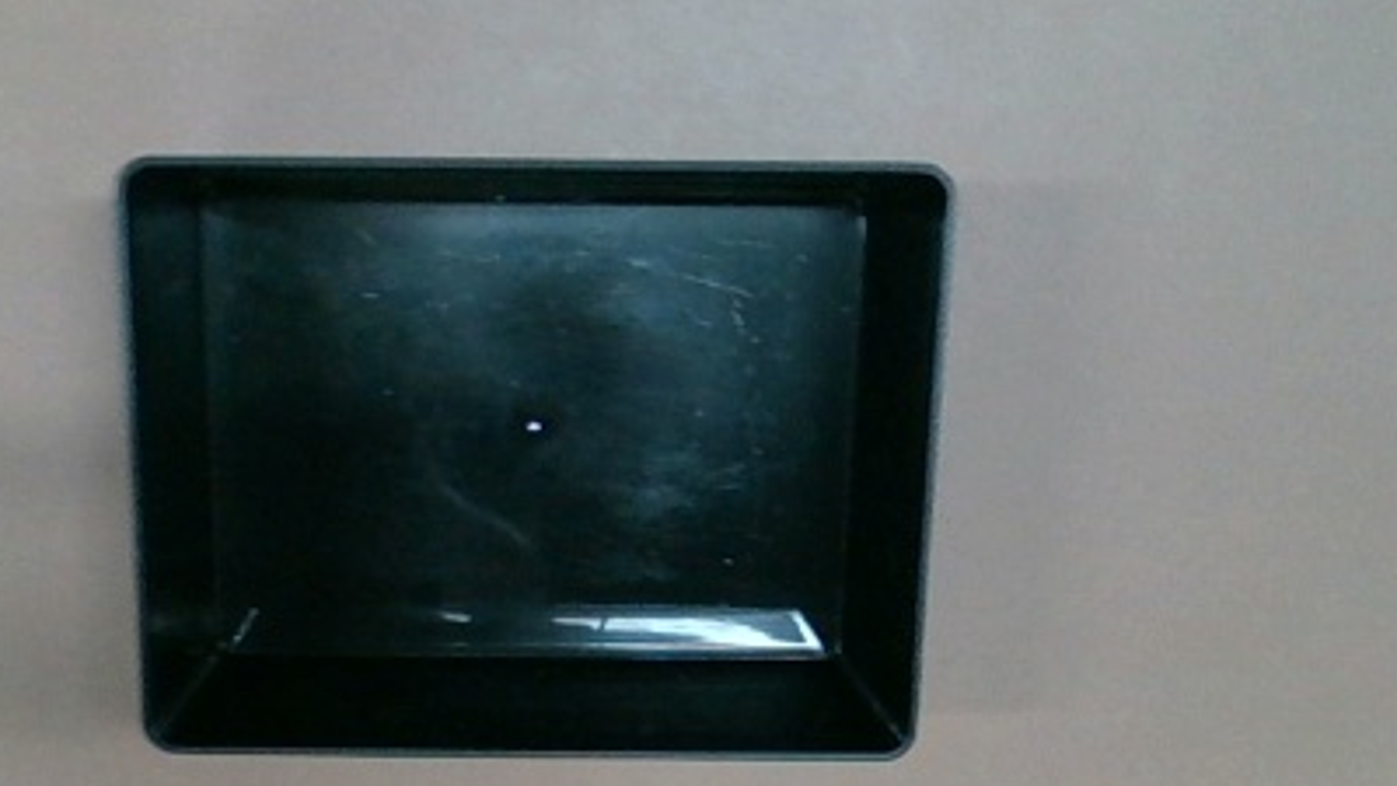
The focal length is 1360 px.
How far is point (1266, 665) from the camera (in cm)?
65.1
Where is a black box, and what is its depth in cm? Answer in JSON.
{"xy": [532, 459], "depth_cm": 63.8}
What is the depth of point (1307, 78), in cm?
59.3
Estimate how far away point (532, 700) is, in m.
0.62
